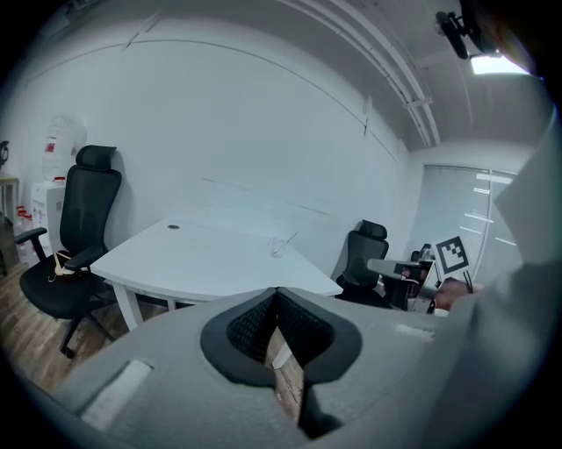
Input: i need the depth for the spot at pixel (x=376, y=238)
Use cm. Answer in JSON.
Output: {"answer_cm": 132.6}
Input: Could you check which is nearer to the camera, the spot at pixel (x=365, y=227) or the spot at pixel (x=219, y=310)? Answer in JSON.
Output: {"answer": "spot at pixel (x=219, y=310)"}
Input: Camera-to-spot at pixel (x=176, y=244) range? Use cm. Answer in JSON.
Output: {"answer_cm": 48.2}
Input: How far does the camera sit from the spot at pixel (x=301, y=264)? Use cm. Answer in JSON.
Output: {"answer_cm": 70.1}
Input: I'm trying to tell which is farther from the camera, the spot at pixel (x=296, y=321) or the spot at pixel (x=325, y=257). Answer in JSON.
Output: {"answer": "spot at pixel (x=325, y=257)"}
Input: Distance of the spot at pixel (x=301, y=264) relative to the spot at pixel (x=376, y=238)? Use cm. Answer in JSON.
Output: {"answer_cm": 116.2}
